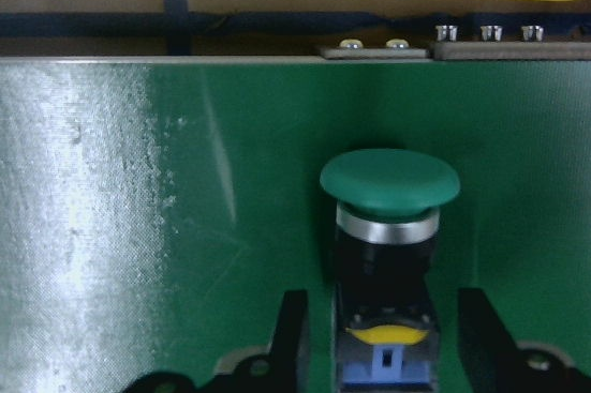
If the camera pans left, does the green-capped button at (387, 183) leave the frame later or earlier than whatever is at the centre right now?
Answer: earlier
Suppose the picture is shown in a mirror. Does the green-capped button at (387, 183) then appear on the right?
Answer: no
